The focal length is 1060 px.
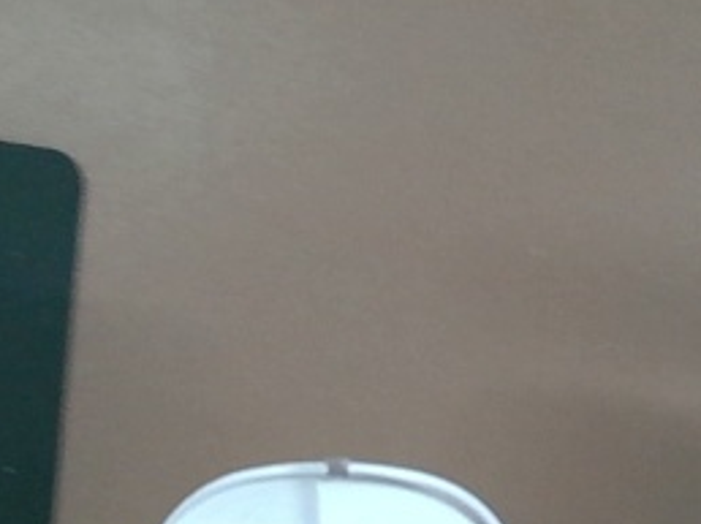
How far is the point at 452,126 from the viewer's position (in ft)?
1.01

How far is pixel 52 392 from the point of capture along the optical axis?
0.33m

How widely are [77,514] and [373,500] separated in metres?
0.22

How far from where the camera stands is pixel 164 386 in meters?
0.32

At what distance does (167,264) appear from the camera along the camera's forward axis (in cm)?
32.0

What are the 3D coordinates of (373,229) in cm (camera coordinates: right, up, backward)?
(0.7, 0.9, -31.2)

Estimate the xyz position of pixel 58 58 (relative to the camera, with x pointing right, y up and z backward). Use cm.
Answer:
(-8.5, 5.8, -31.9)

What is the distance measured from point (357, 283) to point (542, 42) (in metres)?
0.09

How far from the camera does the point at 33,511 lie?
1.082ft

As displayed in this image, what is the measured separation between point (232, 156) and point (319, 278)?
1.71 inches

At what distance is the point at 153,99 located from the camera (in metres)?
0.32

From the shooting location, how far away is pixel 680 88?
0.982 feet

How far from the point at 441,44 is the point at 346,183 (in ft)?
0.15

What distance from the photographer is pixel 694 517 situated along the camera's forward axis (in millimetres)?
308

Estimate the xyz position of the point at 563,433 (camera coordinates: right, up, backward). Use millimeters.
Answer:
(64, -51, -310)

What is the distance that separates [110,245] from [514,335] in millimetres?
124

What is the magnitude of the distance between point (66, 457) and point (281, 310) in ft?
0.27

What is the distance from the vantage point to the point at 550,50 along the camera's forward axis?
0.30 m
